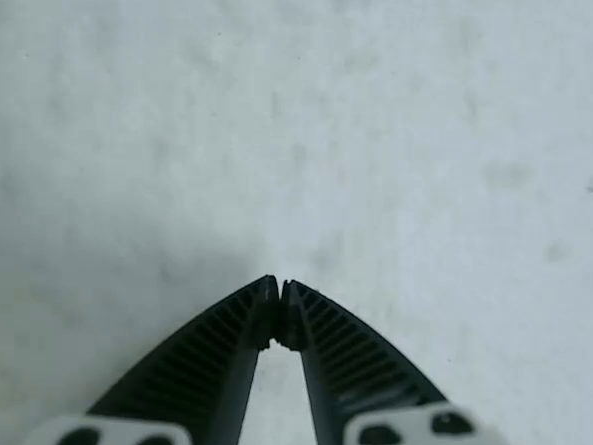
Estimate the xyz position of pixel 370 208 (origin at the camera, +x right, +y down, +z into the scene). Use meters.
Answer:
(0.029, -0.006, 0.177)

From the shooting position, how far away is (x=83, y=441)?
0.07 metres

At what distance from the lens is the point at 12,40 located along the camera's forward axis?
0.489 feet

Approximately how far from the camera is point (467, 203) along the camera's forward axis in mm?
188

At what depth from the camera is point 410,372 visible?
92mm

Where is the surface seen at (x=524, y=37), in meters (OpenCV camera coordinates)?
(0.100, -0.081, 0.195)

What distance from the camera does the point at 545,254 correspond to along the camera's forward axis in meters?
0.20

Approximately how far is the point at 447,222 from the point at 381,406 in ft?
0.38

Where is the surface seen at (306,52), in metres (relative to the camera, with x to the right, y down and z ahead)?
(0.004, -0.064, 0.171)

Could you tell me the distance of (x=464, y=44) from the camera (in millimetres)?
188

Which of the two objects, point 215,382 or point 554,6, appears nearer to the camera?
point 215,382

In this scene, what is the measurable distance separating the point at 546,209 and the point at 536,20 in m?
0.08

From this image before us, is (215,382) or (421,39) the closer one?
(215,382)

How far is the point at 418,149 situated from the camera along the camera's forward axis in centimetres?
18.3

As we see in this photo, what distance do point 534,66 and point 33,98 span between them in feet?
0.65

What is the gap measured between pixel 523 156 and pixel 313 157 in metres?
0.10

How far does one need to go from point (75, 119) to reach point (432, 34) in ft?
0.46

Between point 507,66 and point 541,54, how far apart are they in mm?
19

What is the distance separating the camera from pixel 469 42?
189 millimetres

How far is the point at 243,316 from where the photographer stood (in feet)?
0.38

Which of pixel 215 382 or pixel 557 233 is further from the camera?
pixel 557 233
